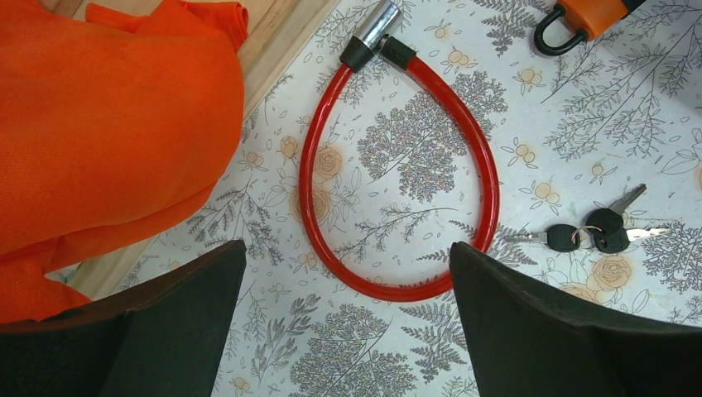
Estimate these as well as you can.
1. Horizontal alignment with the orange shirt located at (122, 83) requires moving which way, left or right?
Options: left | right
left
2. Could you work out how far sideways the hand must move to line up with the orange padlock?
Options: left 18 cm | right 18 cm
right 18 cm
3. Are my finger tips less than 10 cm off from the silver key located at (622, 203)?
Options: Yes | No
No
